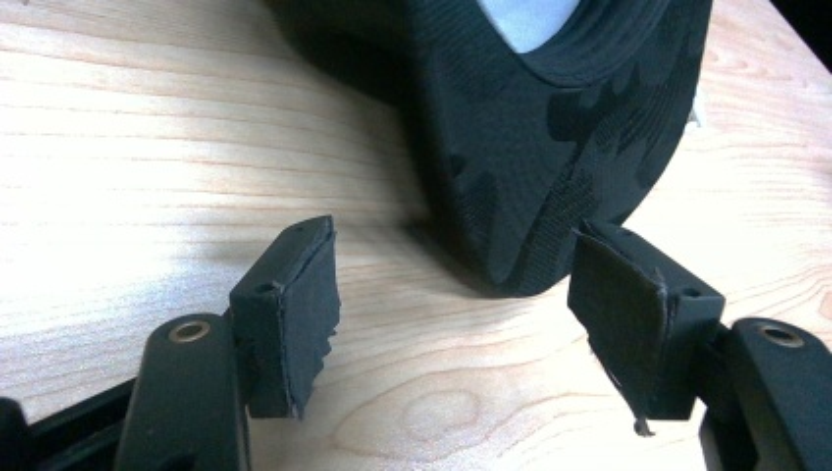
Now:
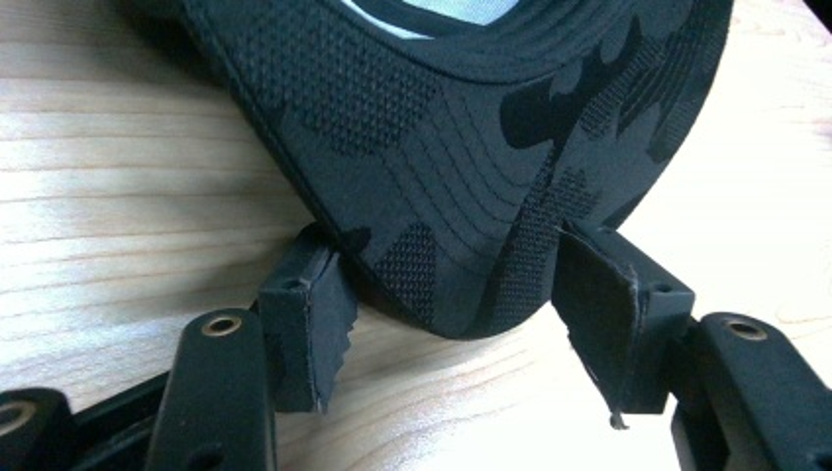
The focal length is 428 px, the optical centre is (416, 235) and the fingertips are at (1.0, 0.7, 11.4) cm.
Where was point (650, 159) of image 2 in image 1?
[636, 184]
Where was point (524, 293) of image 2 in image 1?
[544, 267]
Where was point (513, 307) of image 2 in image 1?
[535, 275]
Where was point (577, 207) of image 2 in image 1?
[585, 206]
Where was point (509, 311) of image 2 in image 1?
[532, 277]
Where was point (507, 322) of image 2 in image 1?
[530, 288]
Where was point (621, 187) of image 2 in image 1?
[615, 200]
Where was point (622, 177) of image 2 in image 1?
[617, 192]
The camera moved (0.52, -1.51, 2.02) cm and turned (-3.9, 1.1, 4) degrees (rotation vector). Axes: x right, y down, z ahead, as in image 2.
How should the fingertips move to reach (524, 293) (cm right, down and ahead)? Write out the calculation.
Match in image 1: (544, 267)
Lens distortion: small
Corrected for the turn = (544, 267) rotated by (3.9, -1.1, -4) degrees = (536, 229)
Disparity in y = 229 − 293 = -64 px
Pixels from centre = 229 − 235 = -6 px
Depth = (focal length × move down − pixels from centre × move ahead) / disparity = (428 × (-1.51) − (-6) × 2.02) / (-64) = (-646.28 − (-12.12)) / (-64) = -634.16 / (-64) = 9.9 cm
Right of the camera = (x − centre x) × depth / focal length = (524 − 416) × 9.9 / 428 = 2.5 cm
Down from the camera = (y − centre y) × depth / focal length = (293 − 235) × 9.9 / 428 = 1.3 cm
Offset = (right, down, depth) − fingertips = (2.5, 1.3, 9.9) − (1.0, 0.7, 11.4) = (1.5, 0.6, -1.5) cm
Between the fingers? yes
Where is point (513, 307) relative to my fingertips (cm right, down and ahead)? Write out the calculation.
Match in image 1: (535, 275)
Lens distortion: small
Corrected for the turn = (535, 275) rotated by (3.9, -1.1, -4) degrees = (527, 238)
Disparity in y = 238 − 307 = -69 px
Pixels from centre = 238 − 235 = 3 px
Depth = (focal length × move down − pixels from centre × move ahead) / disparity = (428 × (-1.51) − 3 × 2.02) / (-69) = (-646.28 − 6.06) / (-69) = -652.34 / (-69) = 9.5 cm
Right of the camera = (x − centre x) × depth / focal length = (513 − 416) × 9.5 / 428 = 2.2 cm
Down from the camera = (y − centre y) × depth / focal length = (307 − 235) × 9.5 / 428 = 1.6 cm
Offset = (right, down, depth) − fingertips = (2.2, 1.6, 9.5) − (1.0, 0.7, 11.4) = (1.2, 0.9, -1.9) cm
Between the fingers? yes
